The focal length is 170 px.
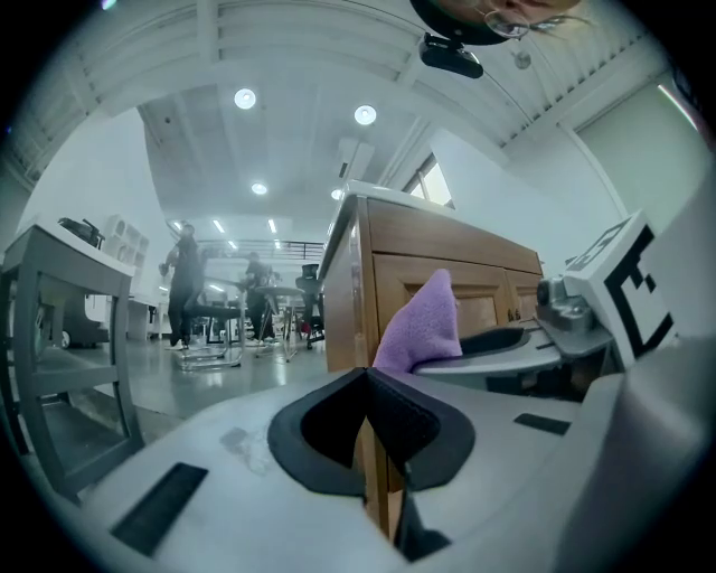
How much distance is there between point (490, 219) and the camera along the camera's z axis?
2152 mm

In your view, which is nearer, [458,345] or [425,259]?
[458,345]

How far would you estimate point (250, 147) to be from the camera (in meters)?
3.511

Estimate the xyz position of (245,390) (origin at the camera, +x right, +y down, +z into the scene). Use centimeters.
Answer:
(-55.0, 50.6, 63.9)

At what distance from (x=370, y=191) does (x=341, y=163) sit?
555.3 centimetres

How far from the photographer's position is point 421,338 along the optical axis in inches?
4.66

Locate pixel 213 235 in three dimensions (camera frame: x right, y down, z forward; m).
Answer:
(-5.824, -1.949, 5.288)

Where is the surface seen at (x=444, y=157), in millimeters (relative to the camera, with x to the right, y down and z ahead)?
(1807, -2742, 2890)

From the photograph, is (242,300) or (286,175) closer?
(242,300)

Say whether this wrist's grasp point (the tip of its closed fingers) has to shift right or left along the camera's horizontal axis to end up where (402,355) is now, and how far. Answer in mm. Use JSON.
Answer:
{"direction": "right", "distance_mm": 24}

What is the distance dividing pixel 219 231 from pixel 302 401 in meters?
7.965

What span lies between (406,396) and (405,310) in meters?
0.074

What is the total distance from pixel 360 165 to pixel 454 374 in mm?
5764

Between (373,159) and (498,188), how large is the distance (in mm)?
3800

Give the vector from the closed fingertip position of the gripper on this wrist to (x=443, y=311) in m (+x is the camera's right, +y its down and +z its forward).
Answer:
(0.055, -0.033, 0.009)

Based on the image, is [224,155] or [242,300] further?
[224,155]

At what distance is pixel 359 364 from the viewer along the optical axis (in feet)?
0.531

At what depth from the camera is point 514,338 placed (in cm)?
11.2

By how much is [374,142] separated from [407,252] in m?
5.393

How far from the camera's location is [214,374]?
0.758m

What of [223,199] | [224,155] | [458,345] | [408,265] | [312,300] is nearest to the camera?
[458,345]

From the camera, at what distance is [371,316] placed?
0.522ft

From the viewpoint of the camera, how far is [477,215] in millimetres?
2373

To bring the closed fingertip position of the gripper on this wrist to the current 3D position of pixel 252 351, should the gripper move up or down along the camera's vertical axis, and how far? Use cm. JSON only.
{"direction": "down", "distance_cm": 70.2}

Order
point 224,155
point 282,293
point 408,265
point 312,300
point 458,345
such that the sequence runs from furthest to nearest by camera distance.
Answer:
point 224,155
point 312,300
point 282,293
point 408,265
point 458,345

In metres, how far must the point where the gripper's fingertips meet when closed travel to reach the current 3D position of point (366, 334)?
0.044

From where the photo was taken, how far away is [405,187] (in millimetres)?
4858
